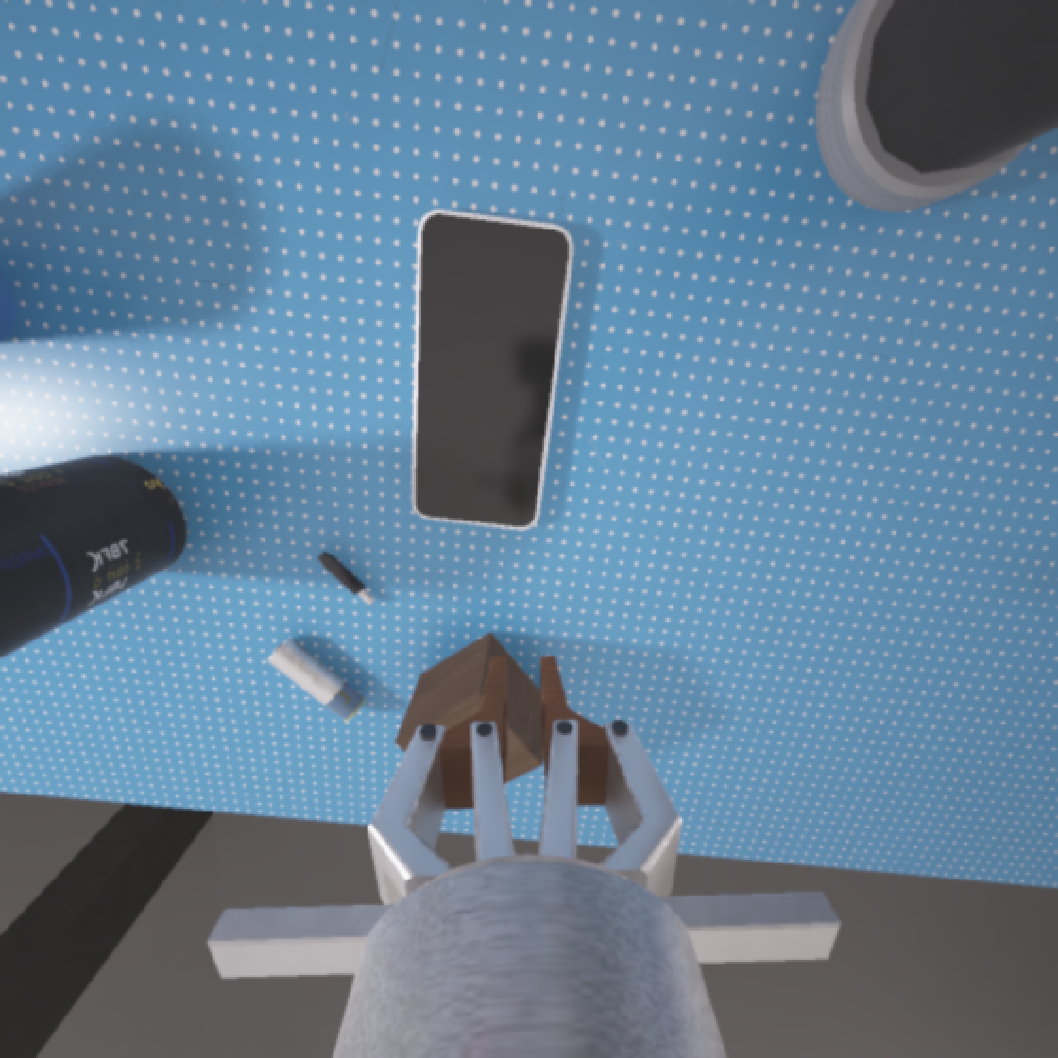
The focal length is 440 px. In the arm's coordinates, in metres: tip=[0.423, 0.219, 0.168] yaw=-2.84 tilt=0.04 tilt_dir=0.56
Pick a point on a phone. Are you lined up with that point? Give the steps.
Phone: pixel (486, 365)
Spot straight below the gripper: (529, 552)
Gap right in the image ≈ -0.021 m
Gap up in the image ≈ 0.107 m
Image right, in the arm's axes = (cos(yaw), sin(yaw)) = (cos(-2.84), sin(-2.84)) = (-0.955, -0.297)
Image up, in the arm's axes = (-sin(yaw), cos(yaw)) = (0.297, -0.955)
Move = gap right × image right + gap up × image up = -0.021 × (-0.955, -0.297) + 0.107 × (0.297, -0.955) = (0.052, -0.096) m
New position = tip + move = (0.423, 0.219) + (0.052, -0.096) = (0.475, 0.123) m
Length of the move = √(0.052² + (-0.096)²) = 0.109 m
Lined up (within 0.02 m)? 0.109 ≥ 0.02, so no
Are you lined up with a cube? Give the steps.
Cube: pixel (461, 694)
Spot straight below the gripper: (529, 552)
Gap right in the image ≈ -0.036 m
Gap up in the image ≈ -0.063 m
Image right, in the arm's axes = (cos(yaw), sin(yaw)) = (cos(-2.84), sin(-2.84)) = (-0.955, -0.297)
Image up, in the arm's axes = (-sin(yaw), cos(yaw)) = (0.297, -0.955)
Move = gap right × image right + gap up × image up = -0.036 × (-0.955, -0.297) + (-0.063) × (0.297, -0.955) = (0.016, 0.071) m
New position = tip + move = (0.423, 0.219) + (0.016, 0.071) = (0.439, 0.290) m
Length of the move = √(0.016² + 0.071²) = 0.073 m
Lined up (within 0.02 m)? 0.073 ≥ 0.02, so no
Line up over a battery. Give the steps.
Battery: pixel (316, 679)
Spot straight below the gripper: (529, 552)
Gap right in the image ≈ -0.138 m
Gap up in the image ≈ -0.082 m
Image right, in the arm's axes = (cos(yaw), sin(yaw)) = (cos(-2.84), sin(-2.84)) = (-0.955, -0.297)
Image up, in the arm's axes = (-sin(yaw), cos(yaw)) = (0.297, -0.955)
Move = gap right × image right + gap up × image up = -0.138 × (-0.955, -0.297) + (-0.082) × (0.297, -0.955) = (0.107, 0.119) m
New position = tip + move = (0.423, 0.219) + (0.107, 0.119) = (0.530, 0.338) m
Length of the move = √(0.107² + 0.119²) = 0.160 m
Already lined up (within 0.02 m)? 0.160 ≥ 0.02, so no
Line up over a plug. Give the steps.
Plug: pixel (346, 577)
Spot straight below the gripper: (529, 552)
Gap right in the image ≈ -0.111 m
Gap up in the image ≈ -0.013 m
Image right, in the arm's axes = (cos(yaw), sin(yaw)) = (cos(-2.84), sin(-2.84)) = (-0.955, -0.297)
Image up, in the arm's axes = (-sin(yaw), cos(yaw)) = (0.297, -0.955)
Move = gap right × image right + gap up × image up = -0.111 × (-0.955, -0.297) + (-0.013) × (0.297, -0.955) = (0.102, 0.045) m
New position = tip + move = (0.423, 0.219) + (0.102, 0.045) = (0.525, 0.264) m
Length of the move = √(0.102² + 0.045²) = 0.111 m
Already lined up (within 0.02 m)? 0.111 ≥ 0.02, so no
